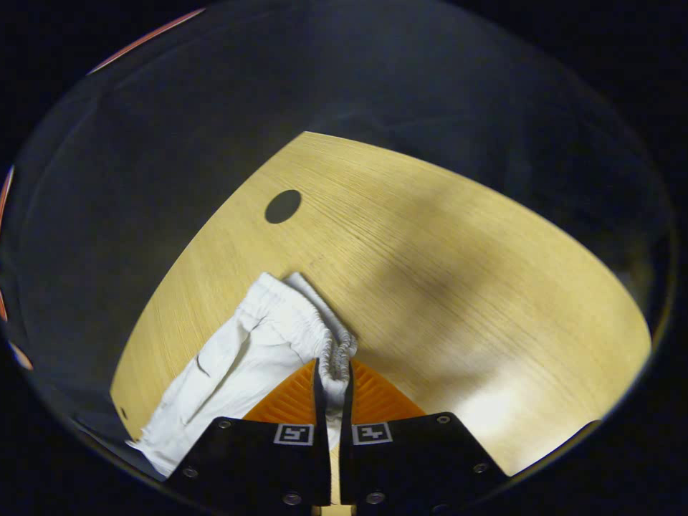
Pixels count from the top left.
Is distance camera to the pale wooden table at (441,272) smaller than 11 inches? (Y/N) Y
Can you tell how far the point at (289,393) is from the camera in inches? Round it. Measured from the camera, the point at (289,393) is 4 inches away.
depth from camera for the point at (472,269)
(in inches) Round it. Measured from the camera, the point at (472,269) is 7 inches away.
